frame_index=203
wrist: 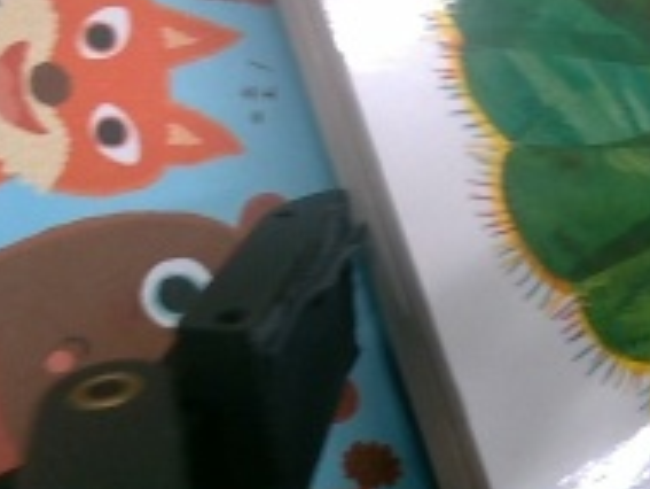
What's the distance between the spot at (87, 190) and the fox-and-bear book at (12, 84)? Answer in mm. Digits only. 16
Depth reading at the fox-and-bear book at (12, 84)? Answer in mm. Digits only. 104
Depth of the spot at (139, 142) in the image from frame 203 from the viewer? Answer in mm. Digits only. 106
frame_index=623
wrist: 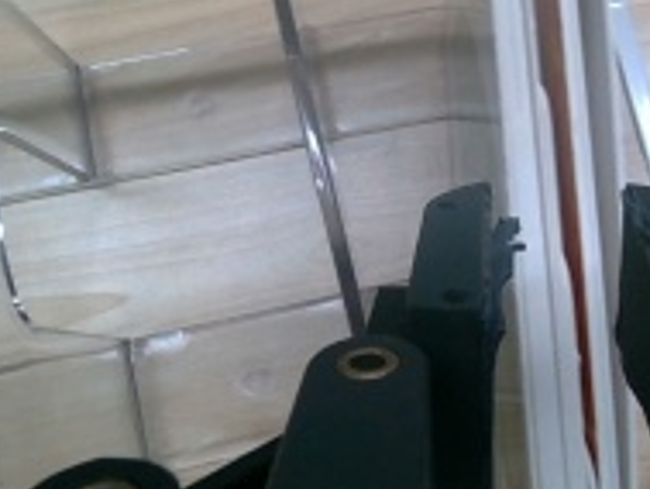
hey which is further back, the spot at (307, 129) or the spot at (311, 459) spot at (307, 129)
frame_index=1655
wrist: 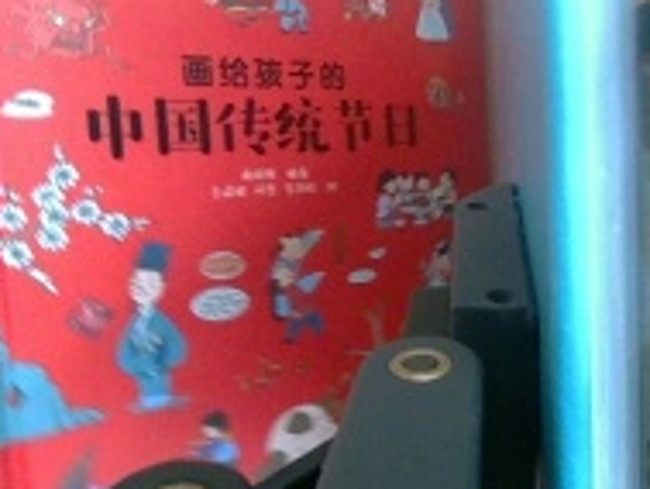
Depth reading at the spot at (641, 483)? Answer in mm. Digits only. 63
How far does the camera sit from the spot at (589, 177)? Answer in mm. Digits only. 64
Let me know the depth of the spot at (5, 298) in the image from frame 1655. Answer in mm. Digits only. 227
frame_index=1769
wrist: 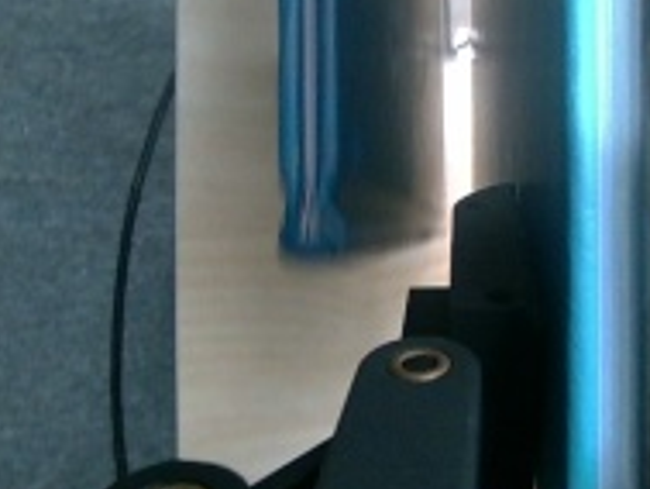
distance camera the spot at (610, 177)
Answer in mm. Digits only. 63
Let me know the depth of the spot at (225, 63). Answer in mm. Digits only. 360
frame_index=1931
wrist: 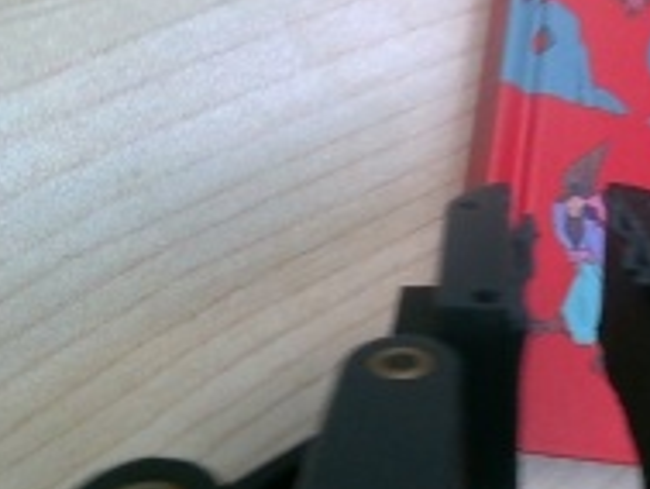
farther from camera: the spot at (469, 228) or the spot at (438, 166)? spot at (438, 166)
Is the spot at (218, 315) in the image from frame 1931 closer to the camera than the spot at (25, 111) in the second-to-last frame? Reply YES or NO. YES
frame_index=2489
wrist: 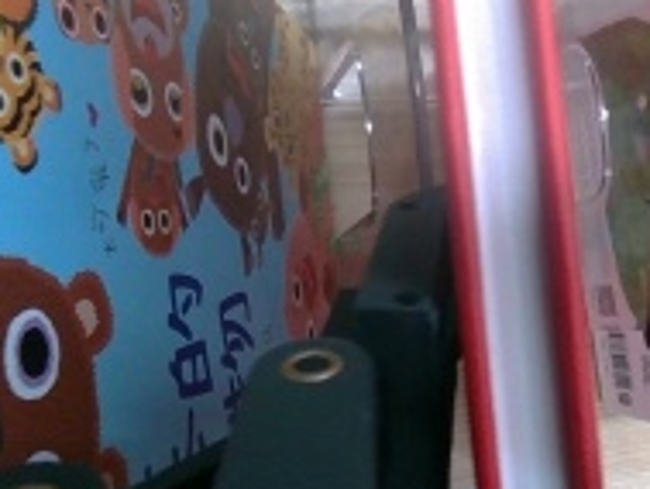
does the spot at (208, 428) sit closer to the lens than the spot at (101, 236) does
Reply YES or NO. NO
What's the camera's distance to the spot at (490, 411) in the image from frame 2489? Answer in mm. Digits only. 80
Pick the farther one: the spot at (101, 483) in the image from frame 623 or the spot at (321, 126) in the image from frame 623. spot at (321, 126) in the image from frame 623
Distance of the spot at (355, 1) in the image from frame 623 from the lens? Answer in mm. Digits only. 280
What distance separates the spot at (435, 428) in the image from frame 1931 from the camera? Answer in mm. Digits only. 65
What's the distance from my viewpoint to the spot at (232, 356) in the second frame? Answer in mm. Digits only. 268
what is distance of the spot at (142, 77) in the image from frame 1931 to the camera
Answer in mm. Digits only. 137
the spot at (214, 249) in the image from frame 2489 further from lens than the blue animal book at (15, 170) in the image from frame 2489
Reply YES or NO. YES
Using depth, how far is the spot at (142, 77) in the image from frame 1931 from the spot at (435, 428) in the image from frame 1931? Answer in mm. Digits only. 94
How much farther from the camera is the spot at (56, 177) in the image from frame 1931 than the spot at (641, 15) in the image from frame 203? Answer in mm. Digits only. 27
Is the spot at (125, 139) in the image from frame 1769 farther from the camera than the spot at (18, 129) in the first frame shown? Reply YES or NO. YES
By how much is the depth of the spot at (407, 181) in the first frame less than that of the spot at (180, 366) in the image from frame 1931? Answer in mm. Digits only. 40
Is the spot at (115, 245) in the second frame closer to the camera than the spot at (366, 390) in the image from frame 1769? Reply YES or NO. NO
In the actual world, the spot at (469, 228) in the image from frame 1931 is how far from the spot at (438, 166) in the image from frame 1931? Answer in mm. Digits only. 60
